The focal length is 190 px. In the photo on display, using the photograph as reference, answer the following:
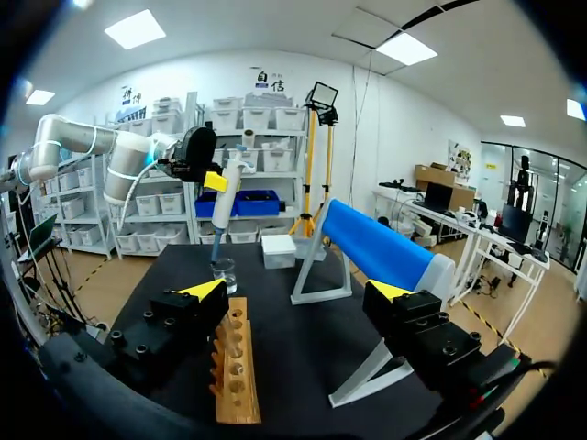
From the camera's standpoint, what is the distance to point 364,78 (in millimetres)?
2246

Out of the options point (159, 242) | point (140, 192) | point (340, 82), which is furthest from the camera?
point (340, 82)

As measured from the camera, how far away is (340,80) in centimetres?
219.3

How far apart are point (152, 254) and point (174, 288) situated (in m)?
1.858

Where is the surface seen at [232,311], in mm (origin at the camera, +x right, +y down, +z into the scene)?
(-119, 177, 309)

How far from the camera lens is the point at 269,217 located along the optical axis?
1924 millimetres

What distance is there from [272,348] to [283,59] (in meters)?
2.840

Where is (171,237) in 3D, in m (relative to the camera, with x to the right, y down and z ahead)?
(-1.316, 0.241, 1.697)

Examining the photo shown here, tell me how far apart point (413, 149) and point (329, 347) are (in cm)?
341.6

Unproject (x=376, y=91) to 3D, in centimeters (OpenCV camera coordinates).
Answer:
(121.3, -189.8, 235.3)

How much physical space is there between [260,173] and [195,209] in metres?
0.733

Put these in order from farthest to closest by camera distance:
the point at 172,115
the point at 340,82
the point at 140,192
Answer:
the point at 340,82 → the point at 140,192 → the point at 172,115

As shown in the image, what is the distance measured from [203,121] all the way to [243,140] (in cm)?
86.4

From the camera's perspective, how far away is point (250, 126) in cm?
171.6

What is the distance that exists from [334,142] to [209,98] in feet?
5.670

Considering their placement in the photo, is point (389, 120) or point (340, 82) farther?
point (389, 120)

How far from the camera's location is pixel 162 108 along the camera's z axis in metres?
1.415

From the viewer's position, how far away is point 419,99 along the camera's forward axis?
100.33 inches

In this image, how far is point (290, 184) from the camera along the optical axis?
2460 mm

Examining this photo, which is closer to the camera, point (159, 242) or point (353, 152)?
point (159, 242)

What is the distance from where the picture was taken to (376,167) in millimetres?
2683

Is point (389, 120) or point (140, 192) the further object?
point (389, 120)

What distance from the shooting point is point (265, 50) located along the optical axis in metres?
1.848
